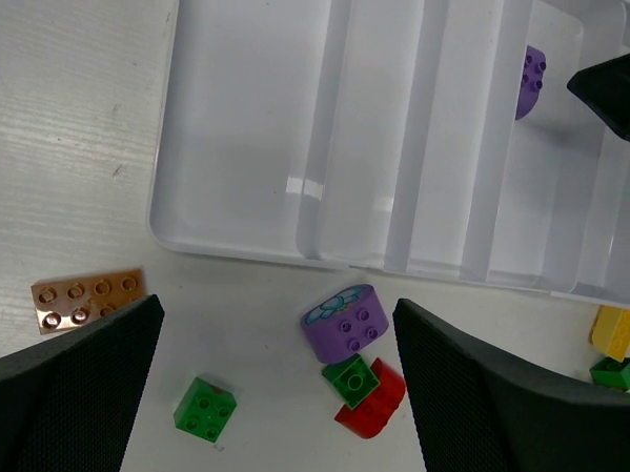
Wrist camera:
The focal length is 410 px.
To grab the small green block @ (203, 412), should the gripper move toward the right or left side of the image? left
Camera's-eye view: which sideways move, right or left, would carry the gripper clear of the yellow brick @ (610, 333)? left
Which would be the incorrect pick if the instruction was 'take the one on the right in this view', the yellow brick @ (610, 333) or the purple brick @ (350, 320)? the purple brick
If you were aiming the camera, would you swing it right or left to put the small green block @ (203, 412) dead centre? left
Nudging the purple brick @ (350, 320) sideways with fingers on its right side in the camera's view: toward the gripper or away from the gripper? toward the gripper
